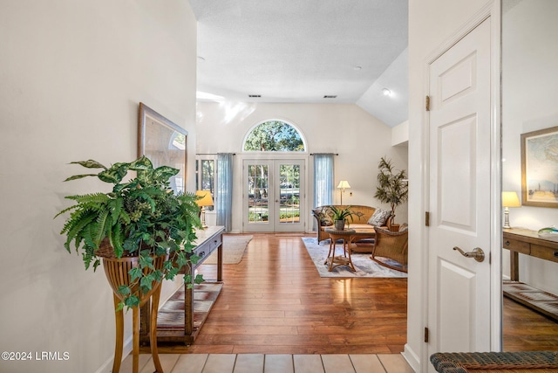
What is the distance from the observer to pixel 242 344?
2.24 meters

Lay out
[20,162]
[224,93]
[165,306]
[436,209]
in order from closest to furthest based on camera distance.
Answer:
1. [20,162]
2. [436,209]
3. [165,306]
4. [224,93]

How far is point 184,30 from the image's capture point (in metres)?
3.35

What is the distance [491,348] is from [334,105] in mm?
7177

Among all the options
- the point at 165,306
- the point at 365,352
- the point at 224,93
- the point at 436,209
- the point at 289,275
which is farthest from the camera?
the point at 224,93

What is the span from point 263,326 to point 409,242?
1.54 m

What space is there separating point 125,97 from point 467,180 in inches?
96.0

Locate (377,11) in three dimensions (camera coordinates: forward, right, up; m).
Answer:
(3.62, 1.34, 2.38)

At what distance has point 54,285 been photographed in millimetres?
1384

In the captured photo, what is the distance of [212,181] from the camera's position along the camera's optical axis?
7.60m

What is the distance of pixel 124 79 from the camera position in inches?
80.9

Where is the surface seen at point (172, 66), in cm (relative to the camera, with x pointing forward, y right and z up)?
(297, -120, 134)

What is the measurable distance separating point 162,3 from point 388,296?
4.13 metres

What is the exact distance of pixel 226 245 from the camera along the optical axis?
5805 millimetres

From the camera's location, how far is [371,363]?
2.00 meters

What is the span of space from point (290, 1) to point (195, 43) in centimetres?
145

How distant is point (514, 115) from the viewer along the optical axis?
3.92ft

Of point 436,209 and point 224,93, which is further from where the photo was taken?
point 224,93

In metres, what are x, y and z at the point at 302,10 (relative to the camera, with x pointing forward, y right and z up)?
(3.61, 0.31, 2.39)

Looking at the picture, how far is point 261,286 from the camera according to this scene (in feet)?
11.6

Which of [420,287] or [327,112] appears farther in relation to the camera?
[327,112]

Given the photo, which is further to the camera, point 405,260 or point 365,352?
point 405,260

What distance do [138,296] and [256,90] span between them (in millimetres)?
6015
